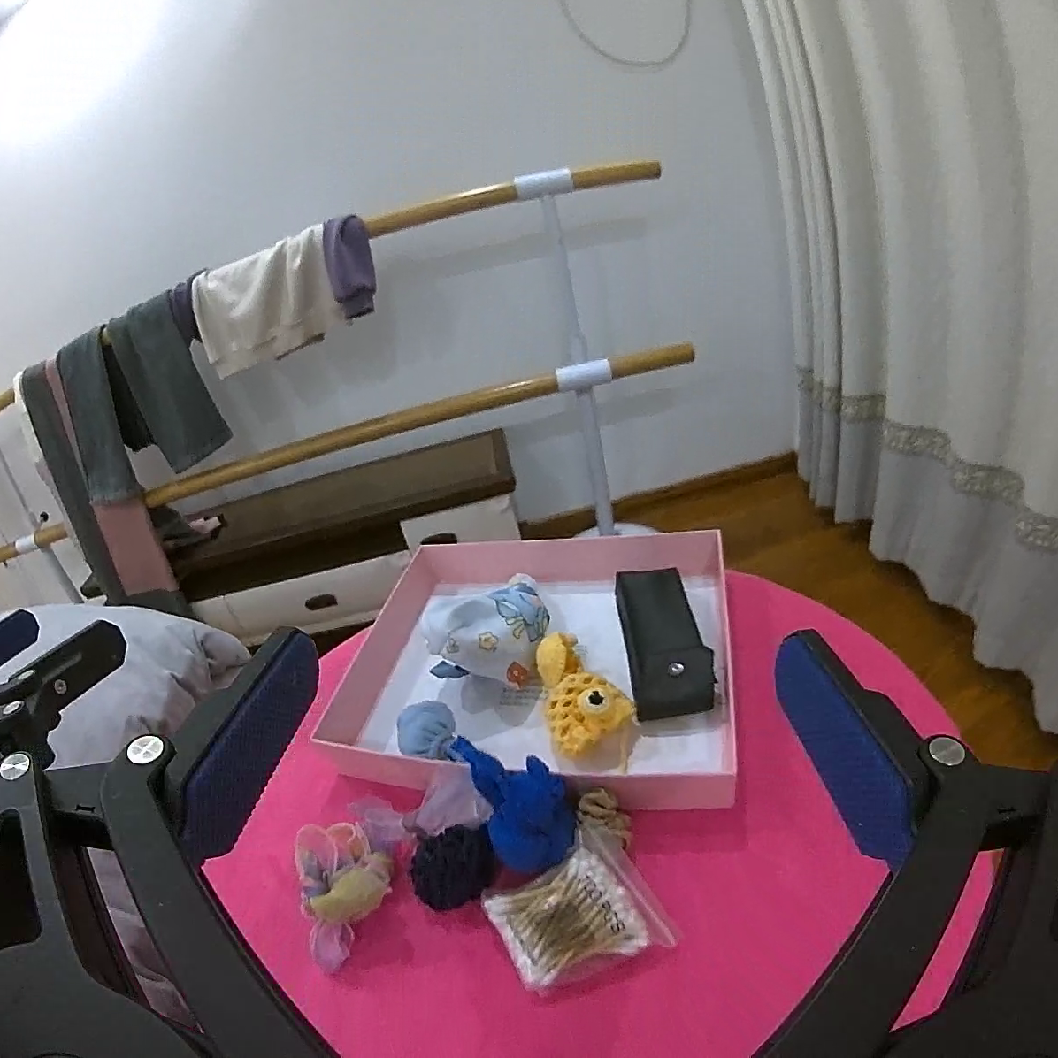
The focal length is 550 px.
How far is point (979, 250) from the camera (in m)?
0.755
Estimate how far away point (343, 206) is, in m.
1.304
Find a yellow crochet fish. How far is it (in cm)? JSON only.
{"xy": [586, 701], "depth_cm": 34.6}
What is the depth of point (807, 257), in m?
1.408
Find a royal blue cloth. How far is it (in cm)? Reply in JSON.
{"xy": [532, 820], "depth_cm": 26.1}
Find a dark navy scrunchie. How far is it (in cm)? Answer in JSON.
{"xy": [448, 873], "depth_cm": 25.0}
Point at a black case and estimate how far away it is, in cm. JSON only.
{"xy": [665, 643], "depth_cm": 39.5}
